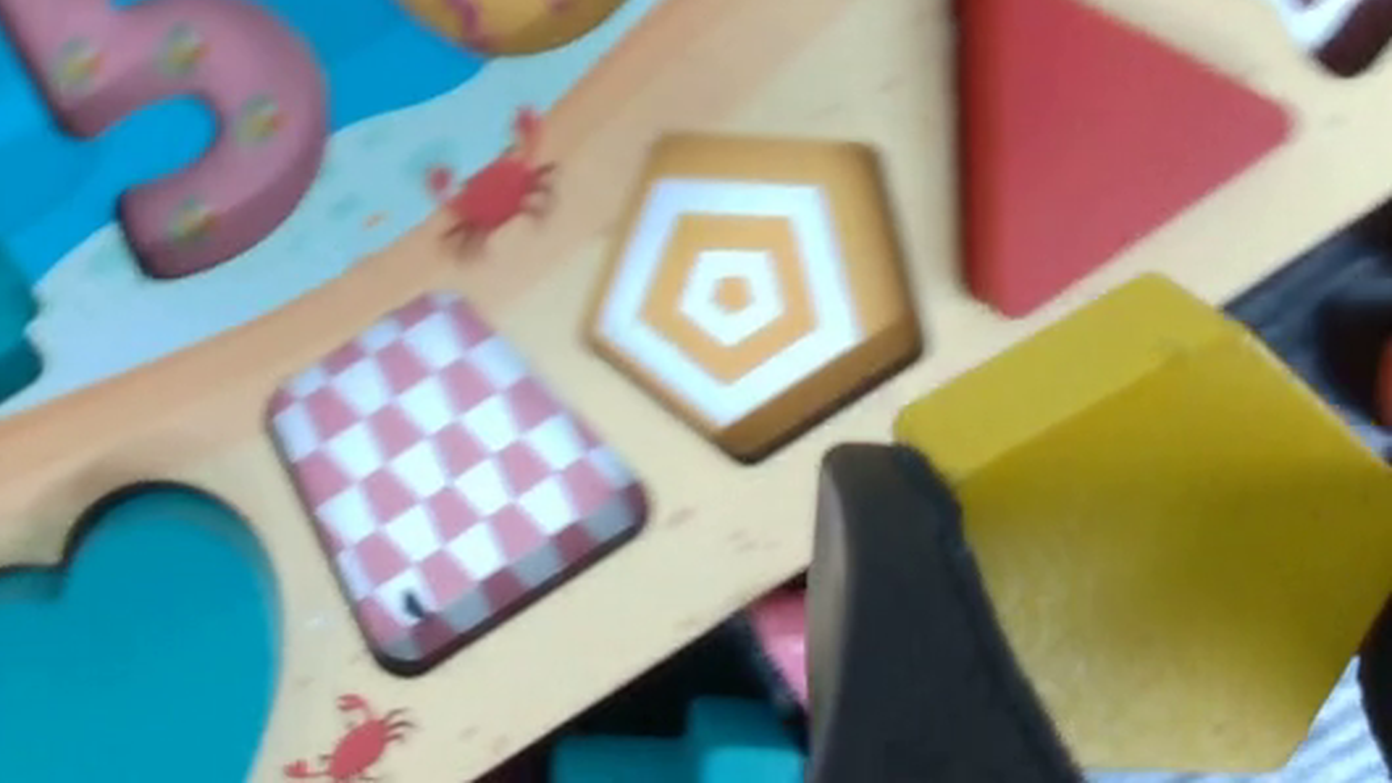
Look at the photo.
How much jaw opening does the checked square require? [centimetres]

3.0

The red triangle is how far from the camera? [centimetres]

17.6

How far does the camera sit from the checked square? [centimetres]

17.9

